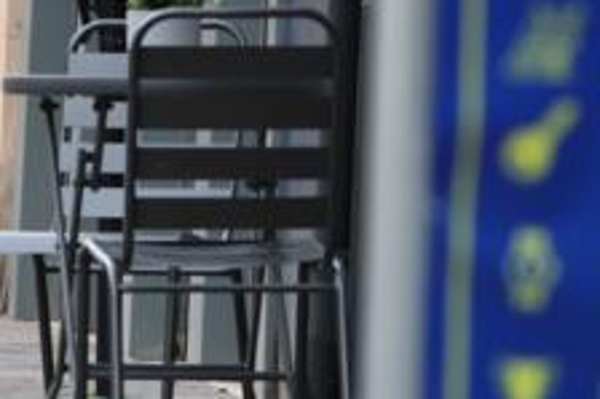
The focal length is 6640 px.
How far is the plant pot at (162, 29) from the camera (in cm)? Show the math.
Opposite edges: (125, 28), (201, 28)
Real size ≈ 14.6 cm
Size in the image = 201 − 125 = 76 px
Distance = focal length × real size / size in the image = 6640 × 14.6 / 76 = 1275.6 cm
